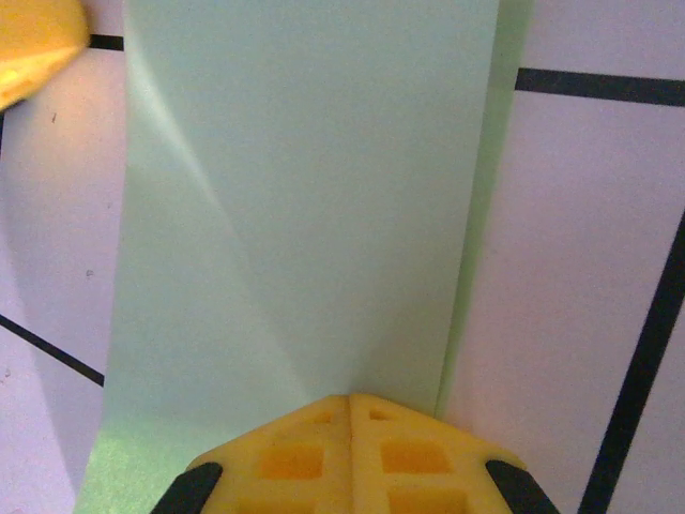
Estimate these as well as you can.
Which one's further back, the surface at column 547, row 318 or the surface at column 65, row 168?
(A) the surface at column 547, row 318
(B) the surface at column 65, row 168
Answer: B
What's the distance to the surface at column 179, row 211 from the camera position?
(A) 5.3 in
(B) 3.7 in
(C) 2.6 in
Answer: B
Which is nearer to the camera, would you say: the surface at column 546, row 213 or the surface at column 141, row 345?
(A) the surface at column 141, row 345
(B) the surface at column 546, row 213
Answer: B
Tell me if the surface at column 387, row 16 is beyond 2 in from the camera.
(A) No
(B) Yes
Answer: B
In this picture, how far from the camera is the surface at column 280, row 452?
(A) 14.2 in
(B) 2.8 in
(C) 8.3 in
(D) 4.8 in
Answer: B
